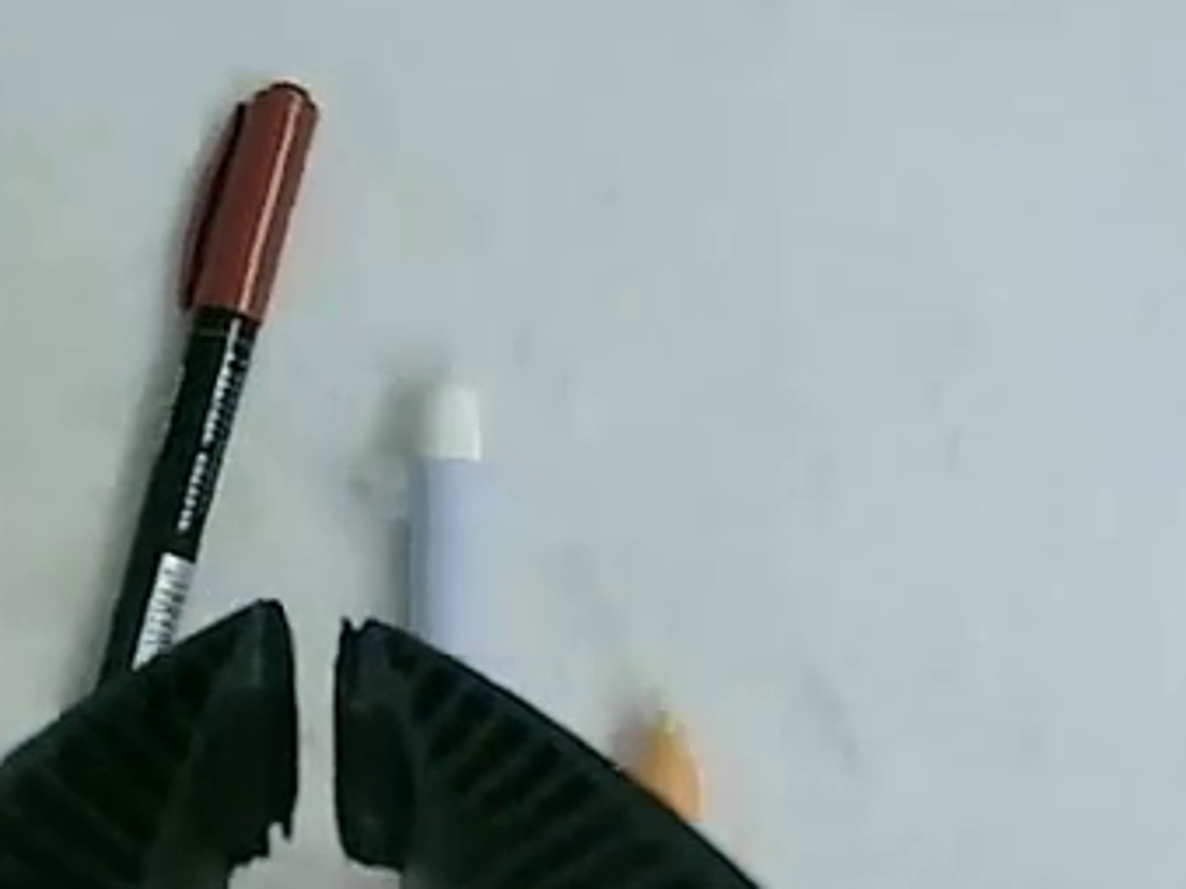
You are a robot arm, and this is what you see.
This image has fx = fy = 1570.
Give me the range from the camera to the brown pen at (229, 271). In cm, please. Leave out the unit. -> 25.2
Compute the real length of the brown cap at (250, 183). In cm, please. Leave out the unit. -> 3.9
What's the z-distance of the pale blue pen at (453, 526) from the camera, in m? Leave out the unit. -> 0.258
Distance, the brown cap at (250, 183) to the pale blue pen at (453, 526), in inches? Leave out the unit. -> 2.6
